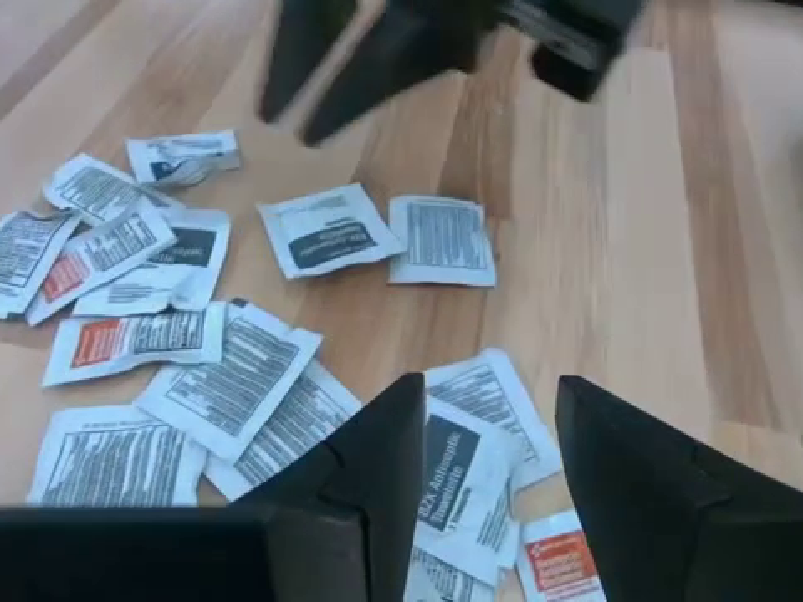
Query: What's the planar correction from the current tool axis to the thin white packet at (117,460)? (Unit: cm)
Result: 11.8 cm to the left, 5.6 cm down
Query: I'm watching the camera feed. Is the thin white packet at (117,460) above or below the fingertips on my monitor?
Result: below
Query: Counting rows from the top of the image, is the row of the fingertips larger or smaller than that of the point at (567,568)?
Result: smaller
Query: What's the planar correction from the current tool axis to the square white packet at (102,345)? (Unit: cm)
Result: 13.8 cm to the left, 3.0 cm down
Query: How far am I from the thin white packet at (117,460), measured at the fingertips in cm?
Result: 14.0 cm
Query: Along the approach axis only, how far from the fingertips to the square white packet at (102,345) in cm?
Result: 8.8 cm
